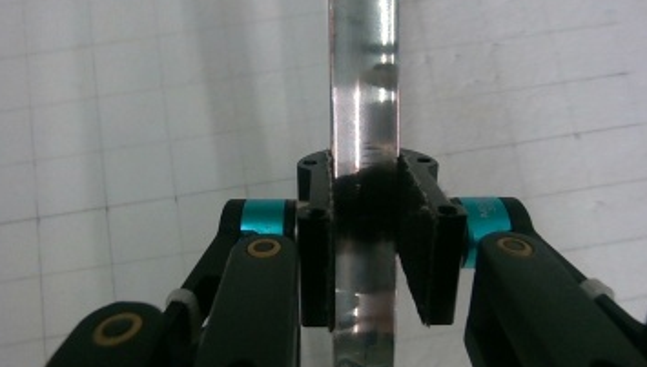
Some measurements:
<question>I wonder if the ladle seen at 365,134 is further away from the camera than point 401,119.</question>
<answer>No.</answer>
<question>Between point 438,252 and point 531,110, which is nearer the lens?</question>
<answer>point 438,252</answer>
<question>So how far away from us is point 39,37 in this picture in centimeters? A rough figure will do. Digits only.</question>
<answer>14</answer>
<question>From this vantage point, how far off is point 274,291 in centimeters? A rough figure will do. Digits only.</question>
<answer>6</answer>
<question>Taking depth into account, what's the distance between the ladle seen at 365,134 and point 398,353 in centimeters? A rough figure will do. Digits only.</question>
<answer>8</answer>
<question>What depth would a depth sensor at the camera report for point 613,187 in centimeters? A rough figure will do. Digits only.</question>
<answer>14</answer>
